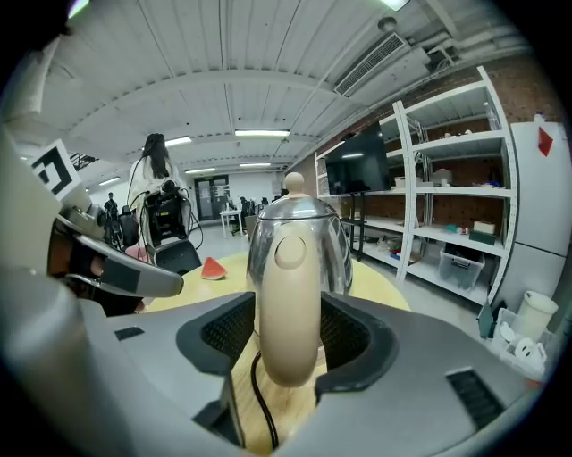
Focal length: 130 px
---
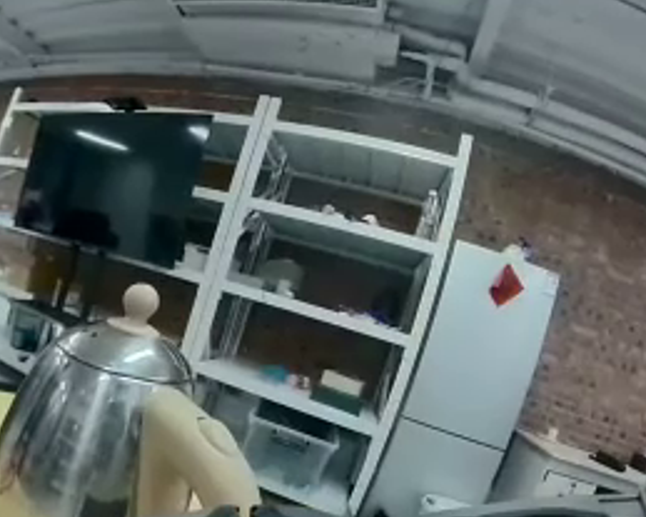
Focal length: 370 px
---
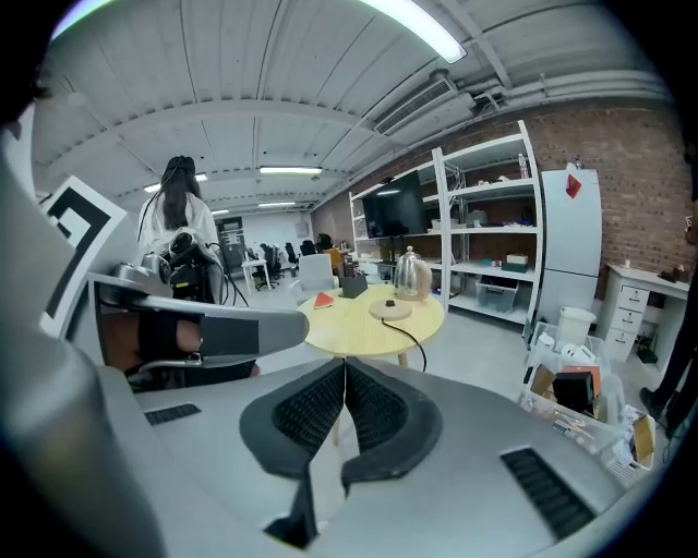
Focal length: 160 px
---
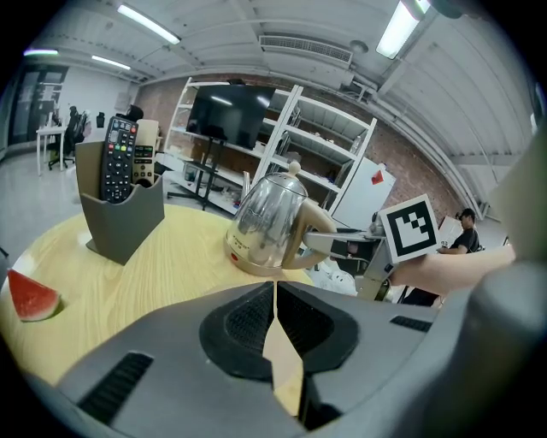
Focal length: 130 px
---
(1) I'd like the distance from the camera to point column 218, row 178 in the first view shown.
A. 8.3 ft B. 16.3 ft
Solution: B
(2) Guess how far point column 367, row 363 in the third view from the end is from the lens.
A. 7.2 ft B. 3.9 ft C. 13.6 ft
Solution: A
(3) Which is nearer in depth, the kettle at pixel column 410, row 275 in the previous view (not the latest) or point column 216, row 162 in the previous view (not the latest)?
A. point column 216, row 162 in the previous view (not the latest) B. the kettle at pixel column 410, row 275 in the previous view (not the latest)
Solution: B
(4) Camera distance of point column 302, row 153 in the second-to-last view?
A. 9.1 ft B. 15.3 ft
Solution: A
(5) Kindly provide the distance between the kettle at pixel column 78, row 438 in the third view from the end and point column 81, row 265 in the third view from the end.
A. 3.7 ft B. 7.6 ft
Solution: B
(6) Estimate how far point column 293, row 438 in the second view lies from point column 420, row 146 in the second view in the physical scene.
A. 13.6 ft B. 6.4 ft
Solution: B
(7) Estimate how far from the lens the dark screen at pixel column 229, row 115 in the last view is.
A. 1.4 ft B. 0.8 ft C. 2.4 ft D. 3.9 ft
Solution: D
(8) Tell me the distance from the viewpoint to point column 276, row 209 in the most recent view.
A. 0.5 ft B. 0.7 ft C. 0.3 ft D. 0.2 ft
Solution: B
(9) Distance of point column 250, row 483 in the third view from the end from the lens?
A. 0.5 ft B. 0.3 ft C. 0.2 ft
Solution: A
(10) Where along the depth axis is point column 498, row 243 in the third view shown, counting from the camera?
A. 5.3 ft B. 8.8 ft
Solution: A
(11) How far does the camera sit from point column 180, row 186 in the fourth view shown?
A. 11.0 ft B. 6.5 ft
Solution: B
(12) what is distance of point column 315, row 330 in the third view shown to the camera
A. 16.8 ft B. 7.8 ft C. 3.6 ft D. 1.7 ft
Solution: D
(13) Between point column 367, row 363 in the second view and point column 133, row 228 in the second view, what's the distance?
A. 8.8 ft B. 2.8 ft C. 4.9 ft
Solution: C
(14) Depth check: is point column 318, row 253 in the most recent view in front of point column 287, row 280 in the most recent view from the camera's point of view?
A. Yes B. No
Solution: A
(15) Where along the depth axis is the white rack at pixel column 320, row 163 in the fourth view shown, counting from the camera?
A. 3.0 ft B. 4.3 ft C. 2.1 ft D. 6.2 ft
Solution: D
